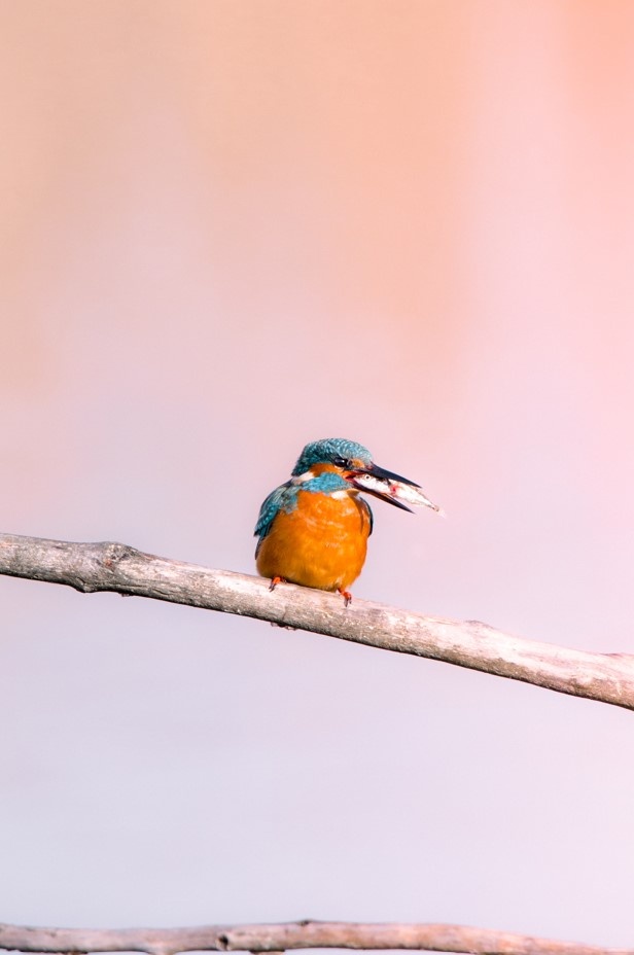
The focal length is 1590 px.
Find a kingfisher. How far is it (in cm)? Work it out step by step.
Position in the image: (327, 516)
Opposite edges: (270, 588), (373, 462)
Apparent span = √((373 - 270)² + (588 - 462)²) = 163 px
Physical span ≈ 9.4 cm
Depth = focal length · physical span / apparent span = 1590 · 9.4 / 163 = 91.7 cm
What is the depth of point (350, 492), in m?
0.935
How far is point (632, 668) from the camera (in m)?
0.773
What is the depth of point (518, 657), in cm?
76.3
